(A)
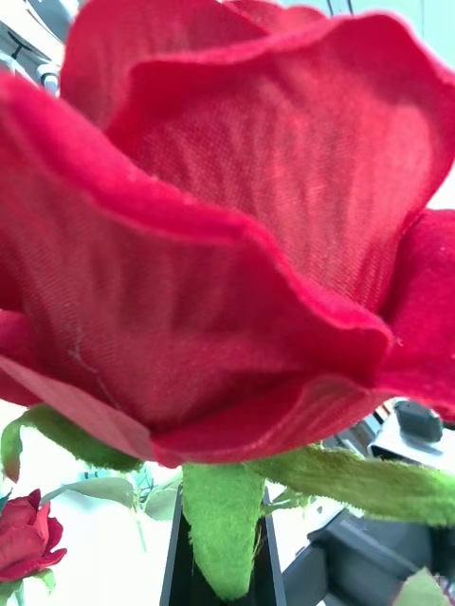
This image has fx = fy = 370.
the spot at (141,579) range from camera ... 420 millimeters
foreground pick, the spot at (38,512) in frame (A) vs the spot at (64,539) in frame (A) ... the spot at (38,512) in frame (A)
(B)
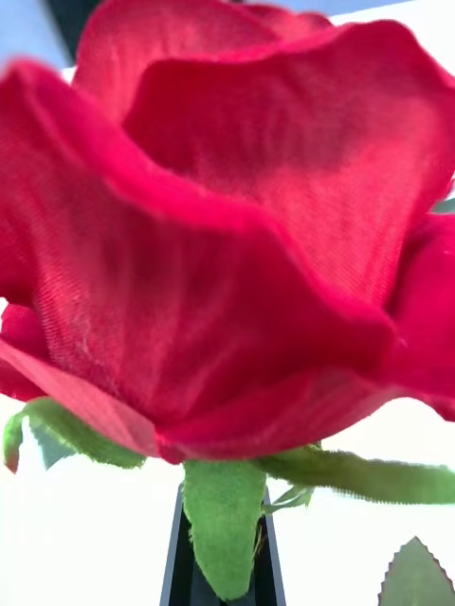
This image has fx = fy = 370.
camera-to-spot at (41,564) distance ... 255 millimeters
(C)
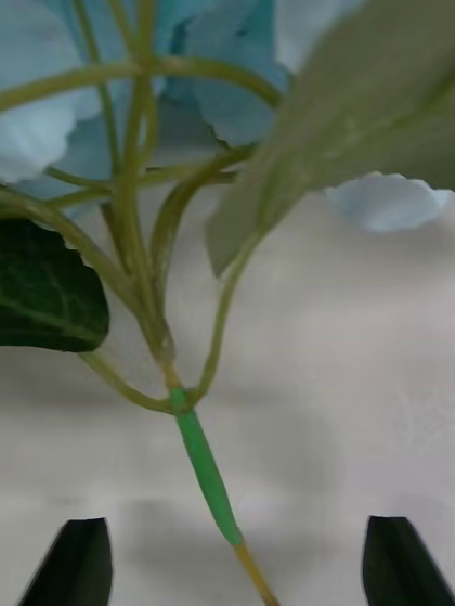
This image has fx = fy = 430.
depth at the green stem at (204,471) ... 109 millimeters
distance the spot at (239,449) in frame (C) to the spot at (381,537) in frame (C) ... 39 millimeters
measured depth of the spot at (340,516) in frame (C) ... 115 millimeters
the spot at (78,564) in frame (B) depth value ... 258 millimeters
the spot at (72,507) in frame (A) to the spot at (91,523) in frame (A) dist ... 29 millimeters
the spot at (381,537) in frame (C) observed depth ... 97 millimeters
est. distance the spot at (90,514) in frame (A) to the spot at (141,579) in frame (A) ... 93 millimeters
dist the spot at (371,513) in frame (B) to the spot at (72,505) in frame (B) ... 229 millimeters
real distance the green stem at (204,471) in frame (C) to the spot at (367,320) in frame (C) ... 57 millimeters
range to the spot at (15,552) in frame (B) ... 254 millimeters
